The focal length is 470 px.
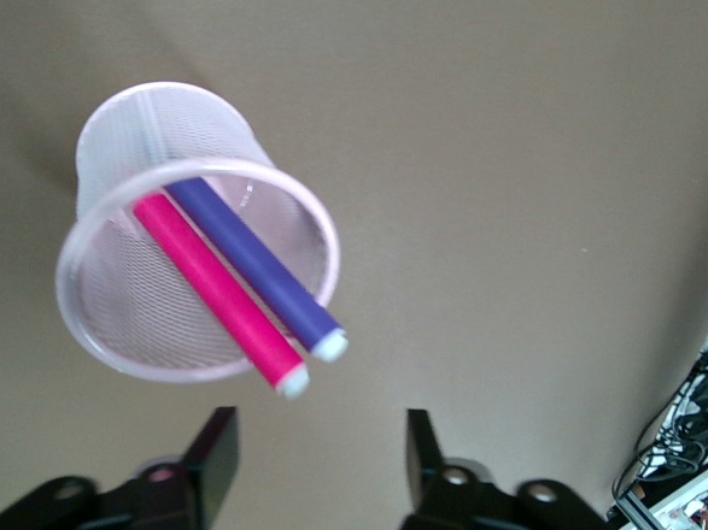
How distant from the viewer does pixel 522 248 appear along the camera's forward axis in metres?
0.385

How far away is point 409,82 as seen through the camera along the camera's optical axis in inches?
10.08

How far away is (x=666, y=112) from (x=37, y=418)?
19.44 inches

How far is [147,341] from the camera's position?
6.71 inches

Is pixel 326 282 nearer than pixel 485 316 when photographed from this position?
Yes

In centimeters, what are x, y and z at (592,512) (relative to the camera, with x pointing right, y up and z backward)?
(5.1, -5.3, -10.0)

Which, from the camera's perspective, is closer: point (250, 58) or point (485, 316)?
point (250, 58)

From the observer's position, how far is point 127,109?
0.611 ft

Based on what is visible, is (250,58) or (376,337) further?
(376,337)

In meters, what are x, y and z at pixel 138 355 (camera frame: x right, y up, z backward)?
(-0.074, -0.031, -0.160)

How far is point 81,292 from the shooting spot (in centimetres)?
14.1

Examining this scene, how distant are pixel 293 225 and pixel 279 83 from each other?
7.8 centimetres

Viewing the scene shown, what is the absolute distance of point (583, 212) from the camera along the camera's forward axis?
15.46 inches

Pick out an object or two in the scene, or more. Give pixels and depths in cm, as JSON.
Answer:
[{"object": "holder", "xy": [112, 333], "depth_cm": 15.5}]

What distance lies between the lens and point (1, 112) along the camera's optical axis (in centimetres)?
18.7

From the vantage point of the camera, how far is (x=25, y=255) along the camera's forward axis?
22.1 centimetres

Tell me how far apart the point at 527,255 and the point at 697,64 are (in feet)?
0.621

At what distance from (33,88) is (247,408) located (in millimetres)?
249
